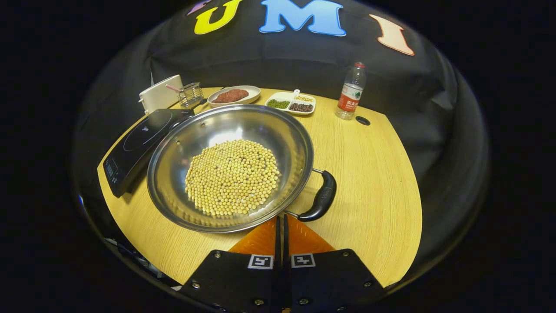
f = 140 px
Question: At which pixel can you see the wooden counter, and how far away, in inches? If it isn't there, say None.
Answer: (369,174), 9.8 in

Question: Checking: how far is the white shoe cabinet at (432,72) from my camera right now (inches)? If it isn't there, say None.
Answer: None

Question: At which pixel can you see a steel pot, and how far away, in inches? If it isn't there, say None.
Answer: (230,167), 9.3 in

